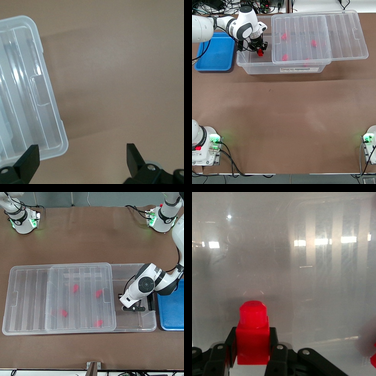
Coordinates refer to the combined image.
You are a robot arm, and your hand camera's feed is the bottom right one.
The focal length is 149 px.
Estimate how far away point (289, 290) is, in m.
0.168
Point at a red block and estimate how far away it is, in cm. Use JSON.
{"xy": [252, 331], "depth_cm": 13.3}
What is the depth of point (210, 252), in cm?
15.6
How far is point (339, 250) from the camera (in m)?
0.160
